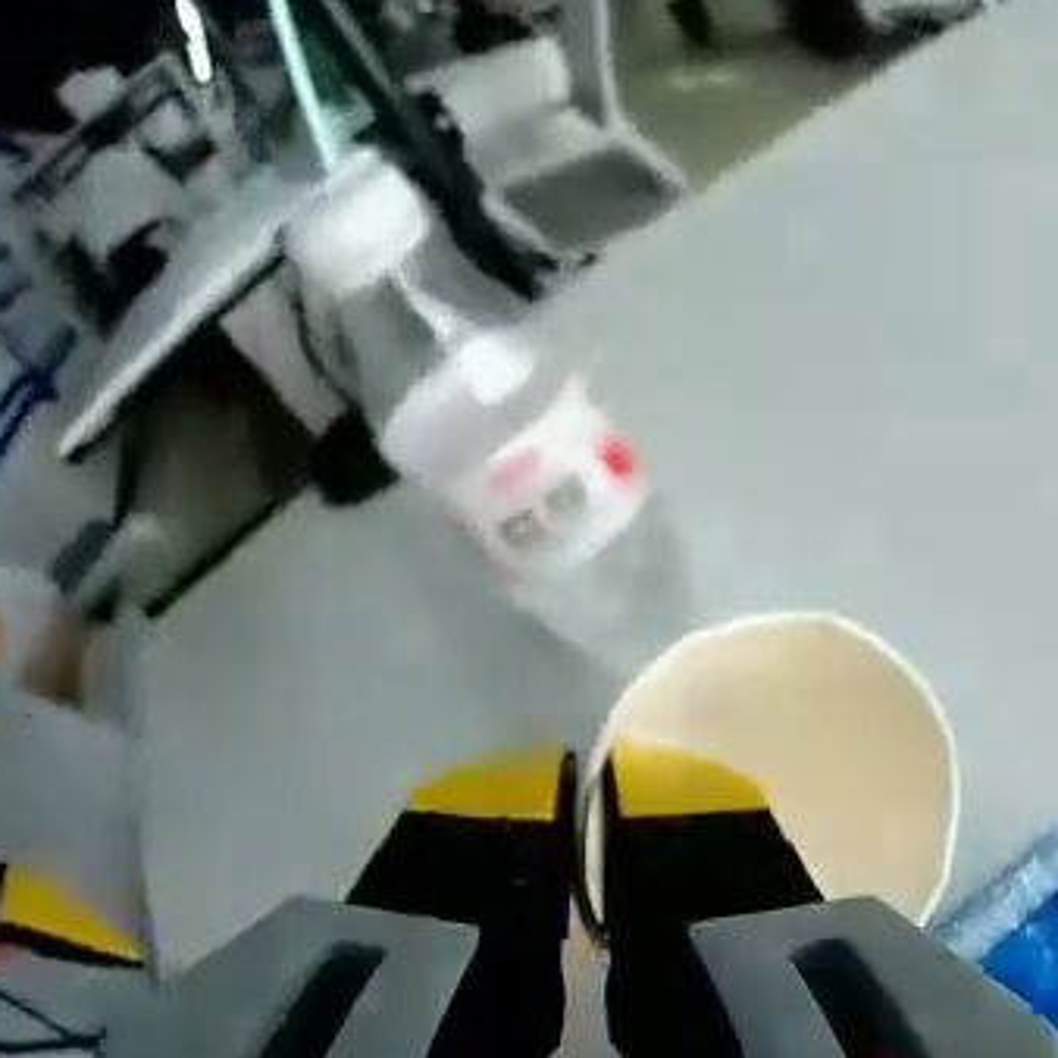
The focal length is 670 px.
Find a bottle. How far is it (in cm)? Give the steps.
Position in the image: (474, 408)
Opposite edges: (419, 485), (553, 363)
Span in the image = √((553 - 419)² + (485 - 363)²) = 181 px
Actual span ≈ 4.4 cm
Distance from the camera = focal length · actual span / span in the image = 670 · 4.4 / 181 = 16.3 cm
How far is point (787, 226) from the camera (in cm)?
37.2
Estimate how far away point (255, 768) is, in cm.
25.7
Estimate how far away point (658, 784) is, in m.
0.088
